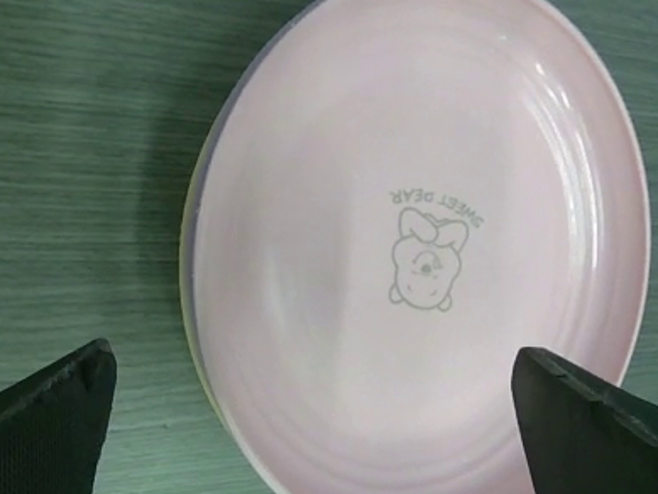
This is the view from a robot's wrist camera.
the pink plate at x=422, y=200 side relative to gripper (left/right)	Right.
measured depth of the pink plate	0.246 meters.
